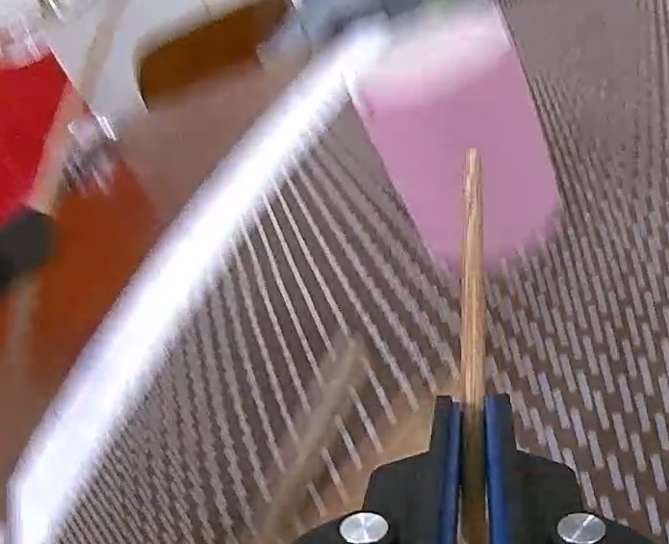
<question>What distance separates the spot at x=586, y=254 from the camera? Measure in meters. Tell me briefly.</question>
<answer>In camera coordinates, the spot at x=586, y=254 has a depth of 0.281 meters.</answer>
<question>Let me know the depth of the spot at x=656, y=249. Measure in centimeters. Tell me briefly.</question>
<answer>The distance between the lens and the spot at x=656, y=249 is 26.1 centimeters.</answer>
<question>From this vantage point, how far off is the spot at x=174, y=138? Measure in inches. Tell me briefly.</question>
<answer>The estimated depth of the spot at x=174, y=138 from the camera is 29.2 inches.</answer>
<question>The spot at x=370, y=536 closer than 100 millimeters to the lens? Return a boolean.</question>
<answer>True</answer>
